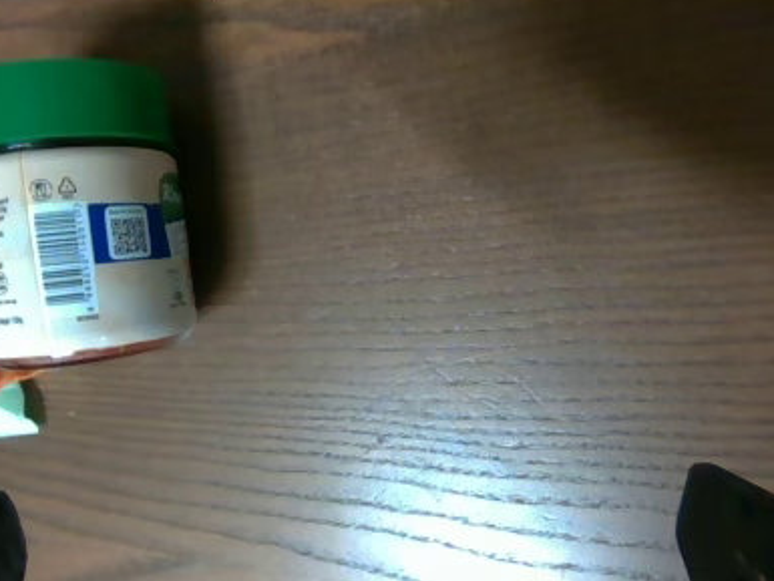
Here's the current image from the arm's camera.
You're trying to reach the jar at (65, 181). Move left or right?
Left, I think.
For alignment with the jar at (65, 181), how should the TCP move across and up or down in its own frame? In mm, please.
It's 75 mm to the left and 25 mm up in the gripper's frame.
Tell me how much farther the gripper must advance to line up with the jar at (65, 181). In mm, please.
About 104 mm along the axis.
